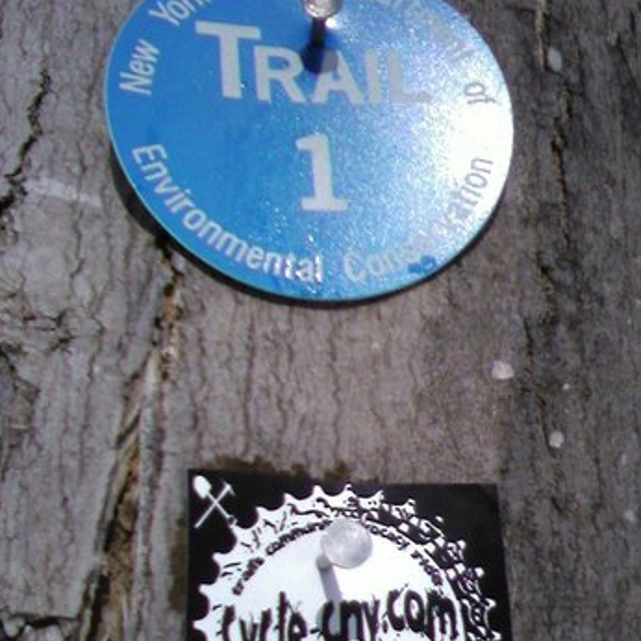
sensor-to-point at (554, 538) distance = 41.1 cm
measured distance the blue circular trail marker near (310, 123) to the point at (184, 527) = 10.9 cm
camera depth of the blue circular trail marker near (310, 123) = 43.0 cm
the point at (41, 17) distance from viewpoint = 42.7 cm
